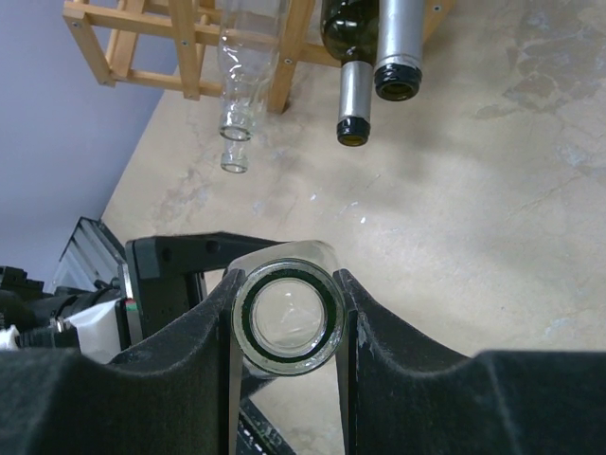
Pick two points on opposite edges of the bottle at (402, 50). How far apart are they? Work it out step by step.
Real size ≈ 2.6 cm
Edge pixels: (378, 49), (421, 51)
Size in pixels = √((421 - 378)² + (51 - 49)²) = 43 px
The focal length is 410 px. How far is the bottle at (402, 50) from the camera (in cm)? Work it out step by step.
Depth = focal length × real size / size in pixels = 410 × 2.6 / 43 = 24.8 cm
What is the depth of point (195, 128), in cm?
63.2
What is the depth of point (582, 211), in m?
0.307
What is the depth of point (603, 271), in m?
0.291
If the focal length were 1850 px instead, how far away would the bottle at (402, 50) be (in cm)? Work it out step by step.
Depth = focal length × real size / size in pixels = 1850 × 2.6 / 43 = 111.9 cm
